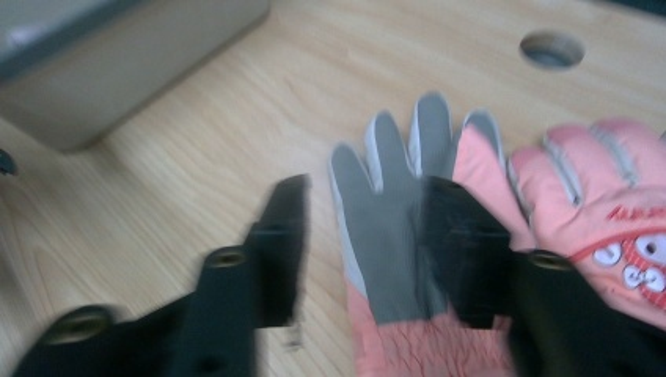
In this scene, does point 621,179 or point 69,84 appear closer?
point 621,179

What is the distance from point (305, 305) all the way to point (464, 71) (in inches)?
8.95

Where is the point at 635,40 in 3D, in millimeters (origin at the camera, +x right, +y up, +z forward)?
(256, 125, 287)

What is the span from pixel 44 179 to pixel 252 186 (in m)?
0.17

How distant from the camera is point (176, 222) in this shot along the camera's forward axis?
238 millimetres

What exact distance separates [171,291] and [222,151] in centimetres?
10.9

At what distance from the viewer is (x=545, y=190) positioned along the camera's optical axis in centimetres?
19.2

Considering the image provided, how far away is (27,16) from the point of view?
0.33 m

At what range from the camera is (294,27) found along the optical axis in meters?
0.34

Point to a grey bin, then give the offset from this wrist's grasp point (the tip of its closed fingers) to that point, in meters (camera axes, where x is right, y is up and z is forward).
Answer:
[118,71], offset (-0.175, 0.097, 0.152)

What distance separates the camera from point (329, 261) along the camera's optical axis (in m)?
0.21

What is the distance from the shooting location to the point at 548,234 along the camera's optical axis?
0.18 metres

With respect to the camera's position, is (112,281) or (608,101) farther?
(608,101)

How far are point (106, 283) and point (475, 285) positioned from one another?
0.23 m

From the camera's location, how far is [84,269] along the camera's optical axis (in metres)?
0.23

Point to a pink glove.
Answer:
(603, 204)

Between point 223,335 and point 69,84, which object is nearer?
point 223,335

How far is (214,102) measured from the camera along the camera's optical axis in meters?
0.30

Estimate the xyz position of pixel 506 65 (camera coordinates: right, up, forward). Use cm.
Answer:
(14.7, 10.4, 28.7)
